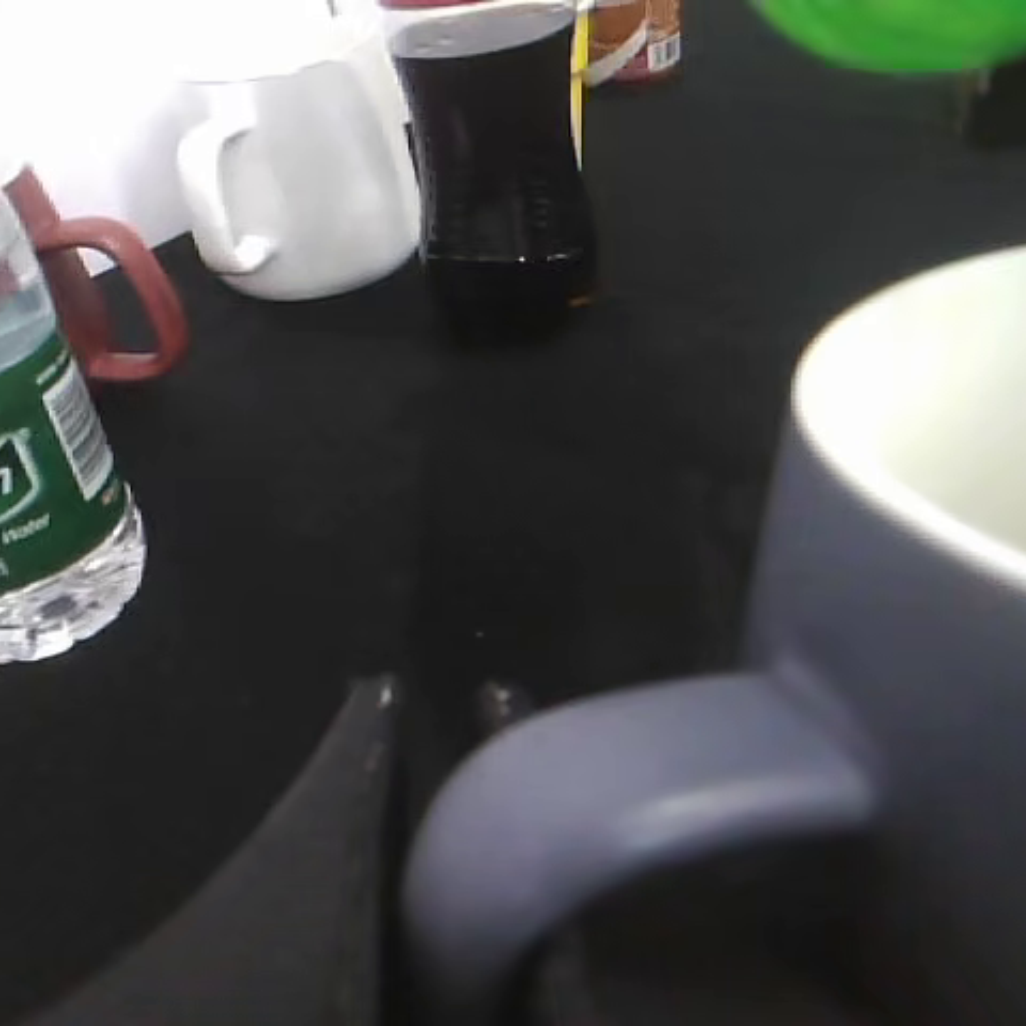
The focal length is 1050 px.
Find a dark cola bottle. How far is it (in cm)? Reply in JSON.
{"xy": [494, 150], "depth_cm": 33.2}
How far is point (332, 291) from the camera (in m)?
0.419
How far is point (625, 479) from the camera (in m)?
0.286
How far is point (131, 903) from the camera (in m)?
0.203
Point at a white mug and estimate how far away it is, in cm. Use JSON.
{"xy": [304, 174], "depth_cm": 39.9}
